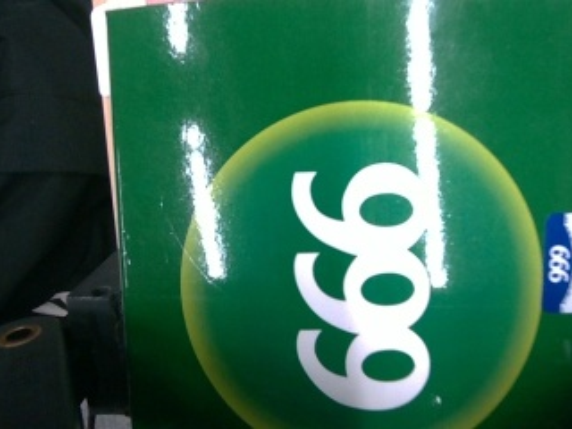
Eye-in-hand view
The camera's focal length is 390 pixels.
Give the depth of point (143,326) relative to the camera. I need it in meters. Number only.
0.068

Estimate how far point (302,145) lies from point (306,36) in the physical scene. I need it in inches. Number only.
0.7

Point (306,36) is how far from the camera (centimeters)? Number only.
6.0

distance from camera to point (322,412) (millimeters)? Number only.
66

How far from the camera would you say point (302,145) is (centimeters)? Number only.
6.2

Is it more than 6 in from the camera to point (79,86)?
Yes

